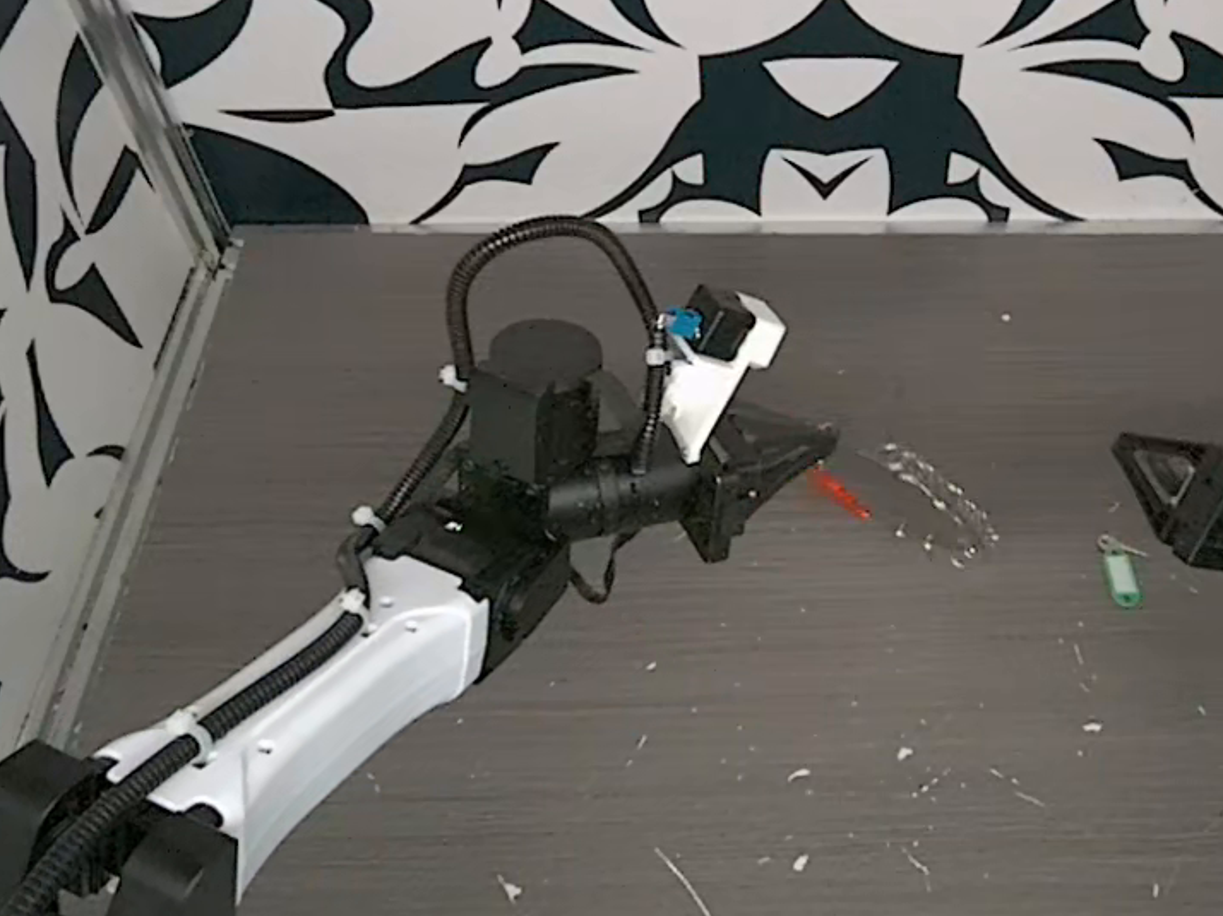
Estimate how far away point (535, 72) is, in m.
1.151
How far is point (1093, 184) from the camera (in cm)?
125.5
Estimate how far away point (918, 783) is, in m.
0.898
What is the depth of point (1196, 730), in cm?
93.5
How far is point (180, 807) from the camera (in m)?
0.450
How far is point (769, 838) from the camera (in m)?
0.875
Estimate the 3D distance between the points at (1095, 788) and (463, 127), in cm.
78.3
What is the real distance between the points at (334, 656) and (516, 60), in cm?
72.4
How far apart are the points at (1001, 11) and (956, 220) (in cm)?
23.5
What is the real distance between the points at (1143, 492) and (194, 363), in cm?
86.2
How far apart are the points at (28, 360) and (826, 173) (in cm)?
69.3
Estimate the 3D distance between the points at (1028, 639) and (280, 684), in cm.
60.5
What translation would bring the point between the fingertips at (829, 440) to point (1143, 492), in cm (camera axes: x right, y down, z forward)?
19.0, 3.1, -0.1
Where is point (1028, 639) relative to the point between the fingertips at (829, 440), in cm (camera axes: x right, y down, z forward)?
15.7, 16.0, 18.5
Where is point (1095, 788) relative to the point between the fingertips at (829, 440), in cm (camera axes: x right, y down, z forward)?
19.0, 24.9, 11.7
